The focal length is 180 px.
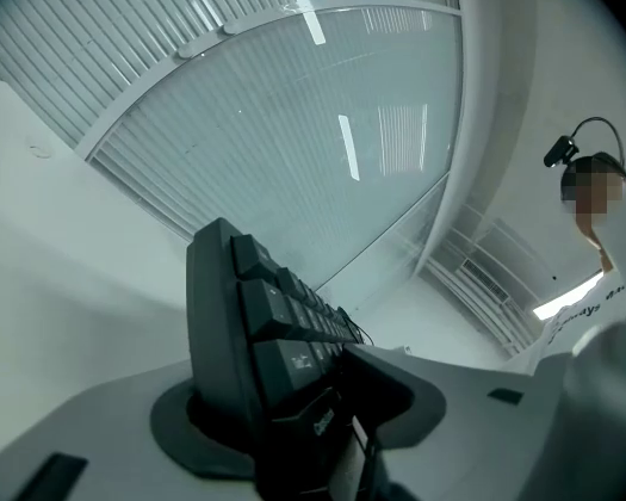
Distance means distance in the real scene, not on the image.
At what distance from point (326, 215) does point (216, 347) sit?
687mm

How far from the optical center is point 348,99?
45.0 centimetres

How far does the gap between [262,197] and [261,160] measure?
0.108 meters

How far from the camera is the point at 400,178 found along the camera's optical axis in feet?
2.744

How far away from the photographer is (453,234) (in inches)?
91.38

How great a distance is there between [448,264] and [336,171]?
284.7cm

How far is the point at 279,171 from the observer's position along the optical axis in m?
0.484

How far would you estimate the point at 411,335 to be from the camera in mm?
2508

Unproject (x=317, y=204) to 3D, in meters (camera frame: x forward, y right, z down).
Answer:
(0.654, 0.019, -0.169)

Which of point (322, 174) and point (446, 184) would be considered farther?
point (446, 184)

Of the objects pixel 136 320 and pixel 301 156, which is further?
pixel 301 156

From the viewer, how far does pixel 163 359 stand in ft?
0.529

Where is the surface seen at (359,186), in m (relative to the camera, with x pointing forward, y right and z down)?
(0.718, 0.193, -0.263)

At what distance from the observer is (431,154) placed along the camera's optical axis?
2.805 ft

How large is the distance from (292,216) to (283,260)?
0.216 m

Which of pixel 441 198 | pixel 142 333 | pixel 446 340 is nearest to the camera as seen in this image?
pixel 142 333

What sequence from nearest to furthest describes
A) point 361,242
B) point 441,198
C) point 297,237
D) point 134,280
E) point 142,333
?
point 142,333, point 134,280, point 297,237, point 361,242, point 441,198

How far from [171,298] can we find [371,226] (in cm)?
95.3

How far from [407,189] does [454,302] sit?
2.736 metres

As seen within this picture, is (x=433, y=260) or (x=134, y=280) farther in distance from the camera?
(x=433, y=260)

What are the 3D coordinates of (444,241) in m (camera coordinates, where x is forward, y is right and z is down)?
(2.580, 2.101, -0.160)

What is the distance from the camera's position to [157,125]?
24.3cm

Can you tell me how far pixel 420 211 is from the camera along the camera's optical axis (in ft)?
3.998
